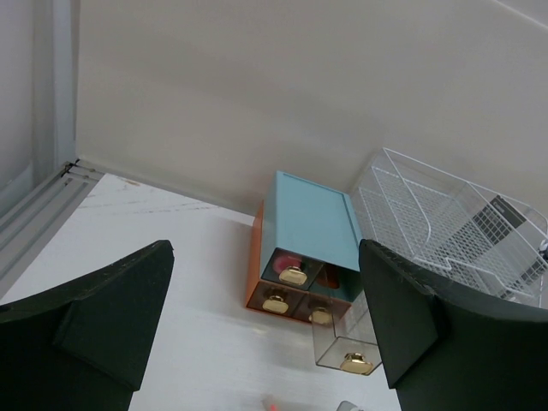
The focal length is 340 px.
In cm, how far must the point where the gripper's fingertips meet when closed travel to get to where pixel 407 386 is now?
7.8

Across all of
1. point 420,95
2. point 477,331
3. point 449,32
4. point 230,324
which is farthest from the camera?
point 420,95

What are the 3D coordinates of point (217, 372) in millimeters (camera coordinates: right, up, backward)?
(-79, -220, -451)

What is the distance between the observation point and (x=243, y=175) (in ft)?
2.44

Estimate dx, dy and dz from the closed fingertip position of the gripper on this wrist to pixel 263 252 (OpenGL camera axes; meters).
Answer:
(-0.016, -0.052, -0.397)

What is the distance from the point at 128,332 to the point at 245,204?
2.236 feet

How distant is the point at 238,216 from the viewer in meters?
0.74

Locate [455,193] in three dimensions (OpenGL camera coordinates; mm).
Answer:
(406, 39, -757)

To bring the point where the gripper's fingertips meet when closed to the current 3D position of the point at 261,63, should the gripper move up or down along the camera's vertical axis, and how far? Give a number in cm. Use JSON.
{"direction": "up", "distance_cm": 28.5}

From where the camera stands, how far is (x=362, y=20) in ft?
1.87

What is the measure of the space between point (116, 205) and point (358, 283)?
1.513 feet

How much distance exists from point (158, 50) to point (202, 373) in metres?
0.54

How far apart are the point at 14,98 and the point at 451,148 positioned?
85.1 cm

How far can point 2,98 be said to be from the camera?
1.856 ft

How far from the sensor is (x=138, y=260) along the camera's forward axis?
0.12m

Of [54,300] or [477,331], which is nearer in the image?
[477,331]

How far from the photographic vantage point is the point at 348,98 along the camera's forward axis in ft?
2.12

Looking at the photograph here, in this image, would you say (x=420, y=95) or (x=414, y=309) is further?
(x=420, y=95)

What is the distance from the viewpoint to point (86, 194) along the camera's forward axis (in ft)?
2.06

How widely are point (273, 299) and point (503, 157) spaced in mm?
585

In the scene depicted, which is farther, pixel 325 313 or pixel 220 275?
pixel 220 275

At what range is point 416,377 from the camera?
8.8cm

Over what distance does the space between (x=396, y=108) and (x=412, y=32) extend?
0.14 m

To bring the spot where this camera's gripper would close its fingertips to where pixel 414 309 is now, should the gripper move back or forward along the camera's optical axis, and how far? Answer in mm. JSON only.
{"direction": "back", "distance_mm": 62}

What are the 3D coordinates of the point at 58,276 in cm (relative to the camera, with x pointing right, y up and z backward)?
(-31.4, -9.5, -47.8)

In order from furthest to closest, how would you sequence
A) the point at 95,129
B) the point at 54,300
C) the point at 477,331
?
the point at 95,129 → the point at 54,300 → the point at 477,331

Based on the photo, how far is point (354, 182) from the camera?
29.61 inches
